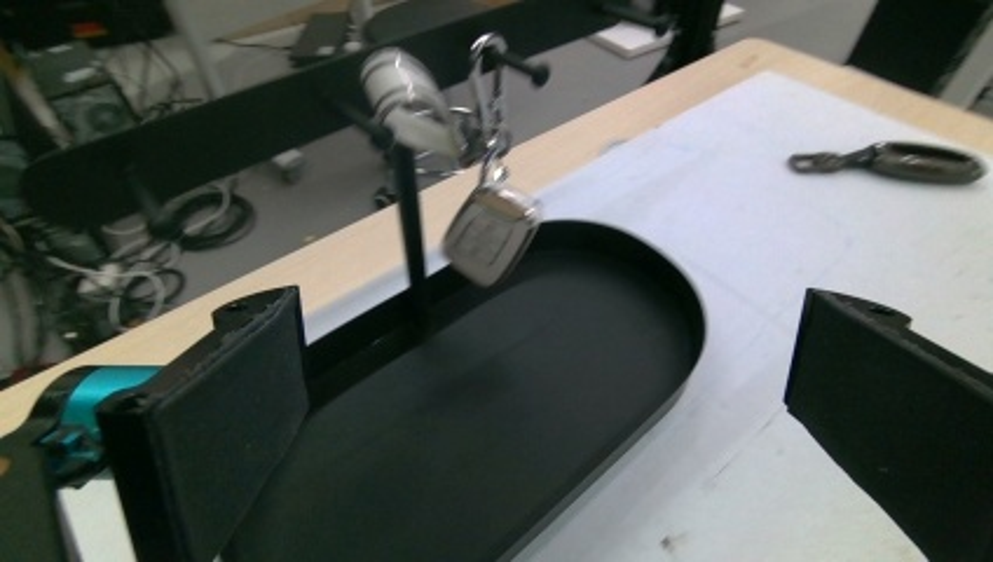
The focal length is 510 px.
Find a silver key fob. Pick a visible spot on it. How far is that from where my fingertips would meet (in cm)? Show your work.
Where the fingertips would meet: pixel (540, 314), depth ≈ 11.4 cm
Silver key fob: pixel (497, 218), depth ≈ 25.8 cm
Forward = object depth − fingertip depth = 25.8 − 11.4 = 14.4 cm
Right of the fingertips ≈ -0.9 cm
Down from the fingertips ≈ -3.9 cm
Total distance = √(forward² + right² + down²) = √(14.4² + (-0.9)² + (-3.9)²) = 14.9 cm
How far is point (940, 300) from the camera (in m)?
0.35
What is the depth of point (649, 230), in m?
0.40
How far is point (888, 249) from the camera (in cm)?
38.4
